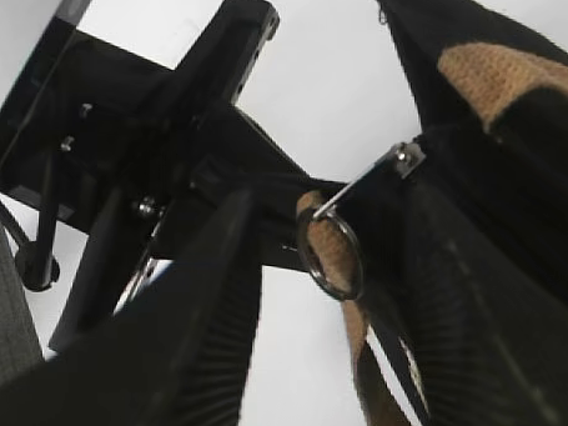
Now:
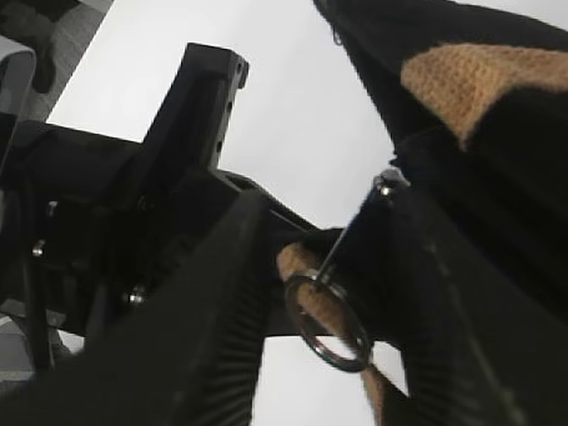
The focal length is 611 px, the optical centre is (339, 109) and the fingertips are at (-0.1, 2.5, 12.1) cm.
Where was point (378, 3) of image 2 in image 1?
out of view
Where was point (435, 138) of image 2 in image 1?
[454, 132]
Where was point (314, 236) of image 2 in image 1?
[315, 184]
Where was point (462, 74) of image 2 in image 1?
[495, 68]
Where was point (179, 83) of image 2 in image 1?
[216, 23]
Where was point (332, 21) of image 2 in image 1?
[382, 2]
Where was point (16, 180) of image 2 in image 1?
[56, 79]
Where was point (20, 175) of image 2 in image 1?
[59, 75]
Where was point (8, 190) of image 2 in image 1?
[47, 86]
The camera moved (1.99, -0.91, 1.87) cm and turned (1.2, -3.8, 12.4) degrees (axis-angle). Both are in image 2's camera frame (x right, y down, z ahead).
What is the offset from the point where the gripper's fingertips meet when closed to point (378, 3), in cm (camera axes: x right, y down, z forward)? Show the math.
In image 1: out of view, so can't triangulate
Estimated depth ≈ 15.7 cm
Right of the camera = (x - centre x) · depth / focal length = (378 - 339) · 15.7 / 611 = 1.0 cm
Down from the camera = (y - centre y) · depth / focal length = (3 - 109) · 15.7 / 611 = -2.7 cm
From the fingertips = (right, down, depth) - fingertips = (1.0, -2.7, 15.7) - (-0.1, 2.5, 12.1) = (1.1, -5.2, 3.6) cm
Would the fingertips close on that exact spot? no
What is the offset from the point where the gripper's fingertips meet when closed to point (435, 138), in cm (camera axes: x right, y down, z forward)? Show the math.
In image 1: (454, 132)
Lens distortion: small
Without the rotation = (454, 132) rotated by (-1.2, 3.8, -12.4) degrees = (500, 115)
Parallax in x = 500 - 435 = 65 px
Pixels from centre = 500 - 339 = 161 px
Depth = (focal length · move right - pixels from centre · move ahead) / parallax = (611 · 1.99 - 161 · 1.87) / 65 = (1215.89 - 301.07) / 65 = 914.82 / 65 = 14.1 cm
Right of the camera = (x - centre x) · depth / focal length = (435 - 339) · 14.1 / 611 = 2.2 cm
Down from the camera = (y - centre y) · depth / focal length = (138 - 109) · 14.1 / 611 = 0.7 cm
From the fingertips = (right, down, depth) - fingertips = (2.2, 0.7, 14.1) - (-0.1, 2.5, 12.1) = (2.3, -1.8, 2.0) cm
Would the fingertips close on that exact spot? no
